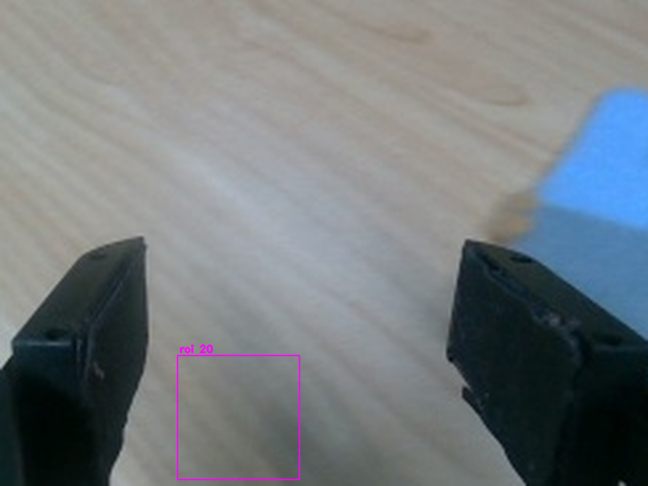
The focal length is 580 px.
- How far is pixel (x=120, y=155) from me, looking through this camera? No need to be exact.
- approx. 18 cm
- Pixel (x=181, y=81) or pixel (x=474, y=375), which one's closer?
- pixel (x=474, y=375)
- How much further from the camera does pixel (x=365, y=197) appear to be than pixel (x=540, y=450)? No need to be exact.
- approx. 10 cm
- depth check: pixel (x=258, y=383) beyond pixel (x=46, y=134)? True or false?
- false
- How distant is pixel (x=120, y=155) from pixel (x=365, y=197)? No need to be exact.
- approx. 8 cm
